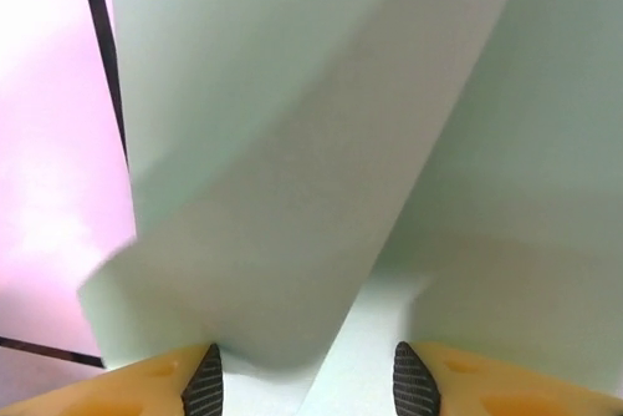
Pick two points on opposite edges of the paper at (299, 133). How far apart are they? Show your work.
True size ~ 6.0 cm
Edge pixels: (118, 42), (409, 189)
Size in pixels = sqrt((409 - 118)**2 + (189 - 42)**2) = 326 px
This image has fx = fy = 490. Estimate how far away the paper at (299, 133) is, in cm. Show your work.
Distance = focal length * true size / size in pixels = 490 * 6.0 / 326 = 9.0 cm
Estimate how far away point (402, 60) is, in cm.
7.6
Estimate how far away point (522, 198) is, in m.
0.078
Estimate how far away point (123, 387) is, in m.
0.072
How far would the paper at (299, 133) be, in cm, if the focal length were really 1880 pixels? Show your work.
Distance = focal length * true size / size in pixels = 1880 * 6.0 / 326 = 34.6 cm
